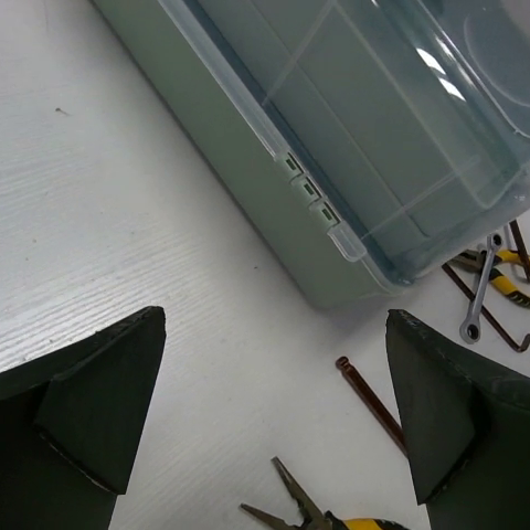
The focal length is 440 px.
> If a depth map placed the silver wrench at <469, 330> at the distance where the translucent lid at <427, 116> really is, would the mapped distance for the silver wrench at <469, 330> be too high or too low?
too low
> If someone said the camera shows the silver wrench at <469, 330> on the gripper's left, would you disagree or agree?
disagree
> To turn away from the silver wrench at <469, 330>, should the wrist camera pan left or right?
left
